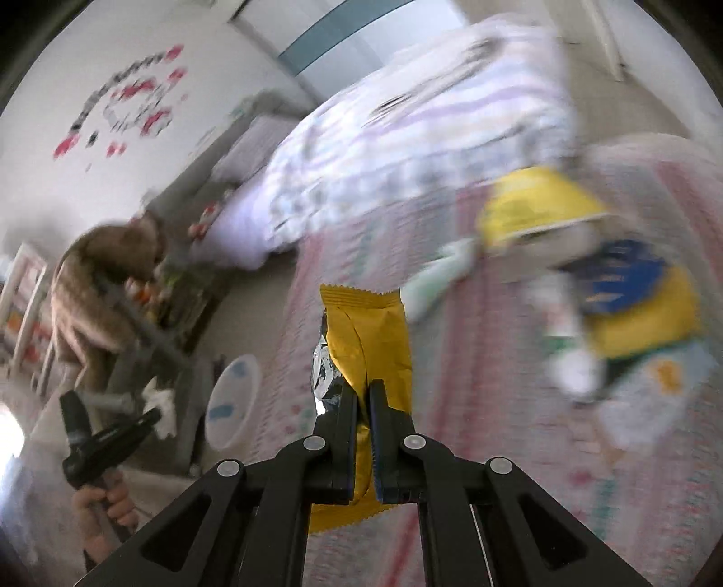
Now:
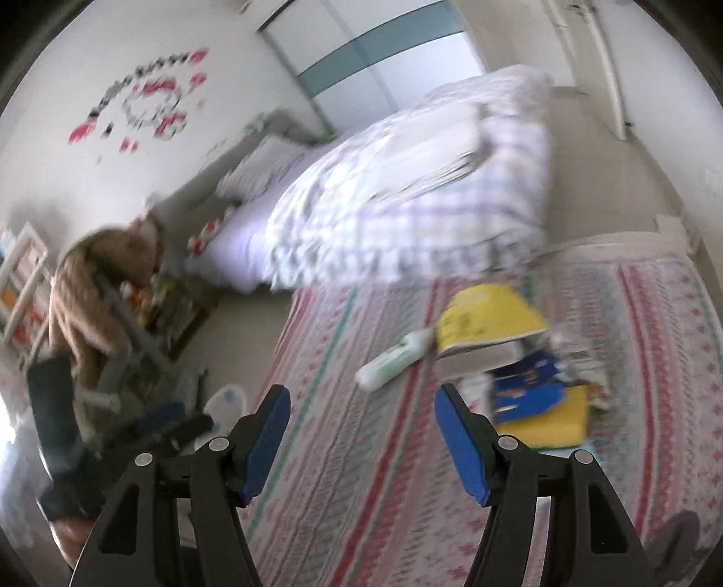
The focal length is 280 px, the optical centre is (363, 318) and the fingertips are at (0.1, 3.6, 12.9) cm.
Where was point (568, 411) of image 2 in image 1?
[673, 295]
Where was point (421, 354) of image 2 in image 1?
[469, 266]
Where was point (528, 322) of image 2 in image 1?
[590, 207]
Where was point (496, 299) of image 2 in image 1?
[550, 182]
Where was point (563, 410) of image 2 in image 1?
[668, 294]
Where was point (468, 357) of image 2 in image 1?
[532, 252]
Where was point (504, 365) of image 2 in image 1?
[575, 257]
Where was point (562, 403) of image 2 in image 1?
[666, 285]
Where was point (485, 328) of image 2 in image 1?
[545, 213]
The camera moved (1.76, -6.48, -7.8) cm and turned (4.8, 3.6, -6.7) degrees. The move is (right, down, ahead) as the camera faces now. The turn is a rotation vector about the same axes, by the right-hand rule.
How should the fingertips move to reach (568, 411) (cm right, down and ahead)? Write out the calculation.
Match in image 1: (673, 295)
Lens distortion: too large to triangulate
Depth: about 18.1 cm
Right of the camera: about 17.4 cm
Down from the camera: about 8.0 cm
From the fingertips = (right, down, depth) - fingertips = (17.4, 8.0, 18.1) - (0.1, 3.6, 12.9) = (17.3, 4.4, 5.2) cm
Would closing now pinch that exact spot? no
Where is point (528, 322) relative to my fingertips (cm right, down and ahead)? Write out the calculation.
Match in image 1: (590, 207)
Lens distortion: too large to triangulate
Depth: about 26.5 cm
Right of the camera: about 17.8 cm
Down from the camera: about 0.5 cm
From the fingertips = (right, down, depth) - fingertips = (17.8, 0.5, 26.5) - (0.1, 3.6, 12.9) = (17.7, -3.1, 13.6) cm
Would closing now pinch that exact spot? no
